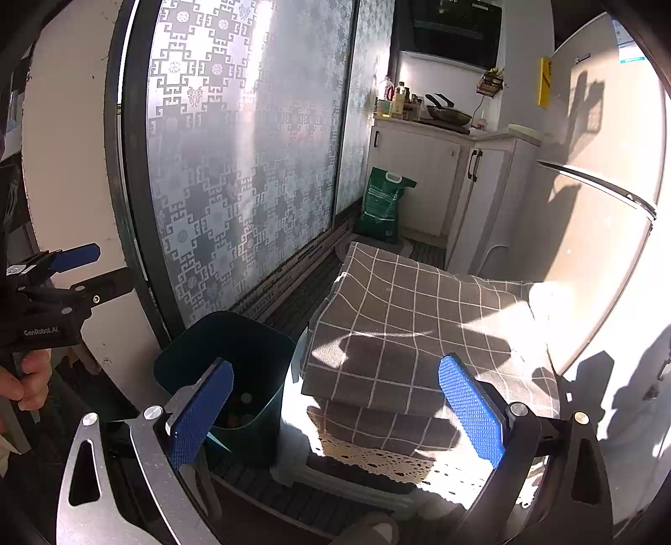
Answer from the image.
### What's the camera's distance to the surface at column 247, row 496 (centimeters)? Digits only.
39.8

### Estimate the distance that separates the surface at column 315, row 230 and the surface at column 312, row 406. Use centimeters. Digits only.
95.7

### What distance separates the surface at column 330, row 273 from the camera (centimeters)? Digits only.
116.1

### Depth of the surface at column 431, row 383 from the viewer (centimeters)? Digits only.
20.2

